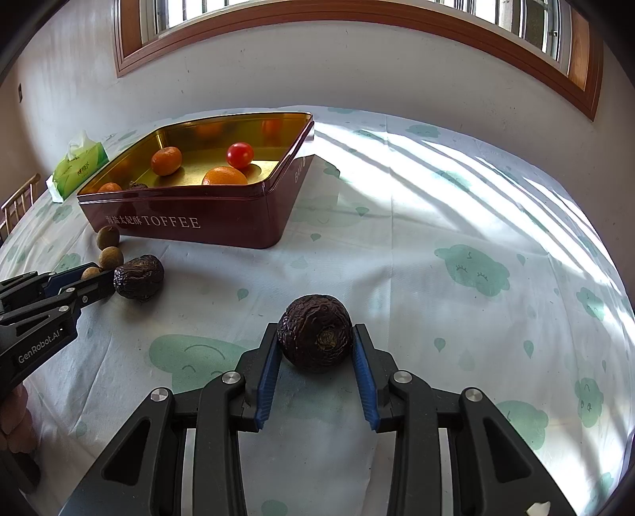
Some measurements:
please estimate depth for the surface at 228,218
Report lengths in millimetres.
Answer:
152 mm
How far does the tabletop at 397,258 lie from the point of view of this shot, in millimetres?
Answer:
164 mm
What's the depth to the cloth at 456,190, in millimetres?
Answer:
232 mm
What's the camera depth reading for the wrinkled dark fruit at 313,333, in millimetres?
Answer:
104 mm
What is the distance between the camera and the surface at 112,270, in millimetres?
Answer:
138 mm
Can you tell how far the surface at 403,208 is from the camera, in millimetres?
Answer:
202 mm
